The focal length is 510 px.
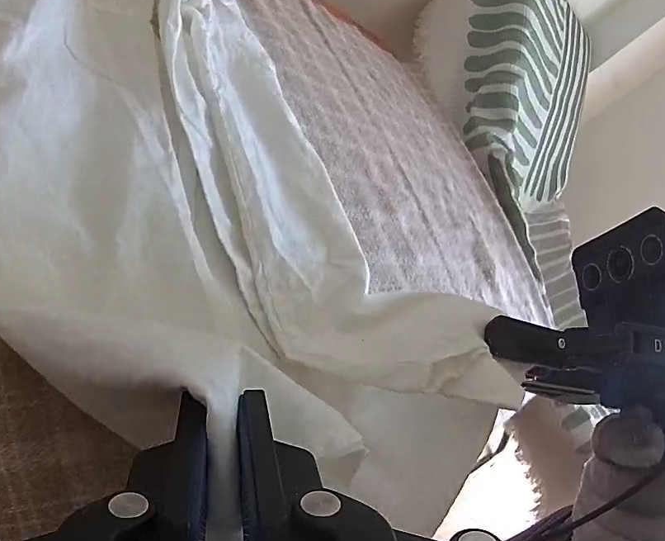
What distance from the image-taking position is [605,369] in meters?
0.215

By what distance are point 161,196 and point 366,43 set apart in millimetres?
650

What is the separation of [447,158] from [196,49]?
50.2cm

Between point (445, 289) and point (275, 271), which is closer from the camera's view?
point (275, 271)

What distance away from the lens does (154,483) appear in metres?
0.089

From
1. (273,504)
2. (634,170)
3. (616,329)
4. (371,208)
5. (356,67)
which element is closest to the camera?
(273,504)

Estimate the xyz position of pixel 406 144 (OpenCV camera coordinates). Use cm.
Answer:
(9.3, -15.0, 59.9)

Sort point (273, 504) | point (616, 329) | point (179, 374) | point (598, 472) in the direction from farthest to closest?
point (598, 472), point (616, 329), point (179, 374), point (273, 504)

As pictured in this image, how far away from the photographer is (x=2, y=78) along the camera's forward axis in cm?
18.2

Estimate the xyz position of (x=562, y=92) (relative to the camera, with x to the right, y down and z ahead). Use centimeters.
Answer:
(54.8, -39.9, 103.7)

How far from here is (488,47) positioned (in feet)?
2.792

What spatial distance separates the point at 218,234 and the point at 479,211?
1.766 ft

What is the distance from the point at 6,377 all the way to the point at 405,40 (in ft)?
3.377

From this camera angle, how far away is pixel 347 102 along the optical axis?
523mm

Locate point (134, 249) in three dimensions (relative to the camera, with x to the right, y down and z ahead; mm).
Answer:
(-82, -9, 201)

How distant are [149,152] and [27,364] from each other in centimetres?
12.3

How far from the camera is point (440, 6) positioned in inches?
34.92

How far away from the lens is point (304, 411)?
16.3 cm

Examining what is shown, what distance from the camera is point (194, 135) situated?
0.262 metres

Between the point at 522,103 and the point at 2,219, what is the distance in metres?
0.927

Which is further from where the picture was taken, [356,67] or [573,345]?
[356,67]

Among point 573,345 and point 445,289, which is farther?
point 445,289

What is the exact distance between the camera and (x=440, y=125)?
0.802 m
